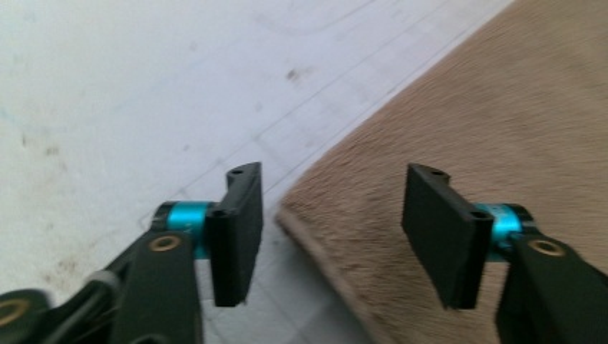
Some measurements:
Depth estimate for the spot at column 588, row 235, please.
11.8cm
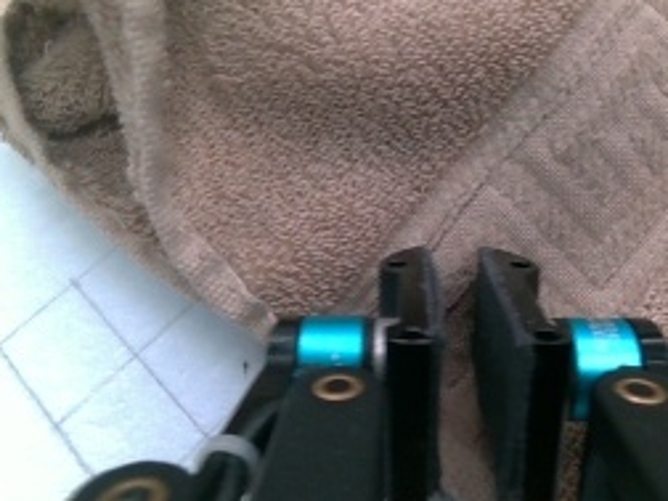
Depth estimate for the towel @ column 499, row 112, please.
12.3cm
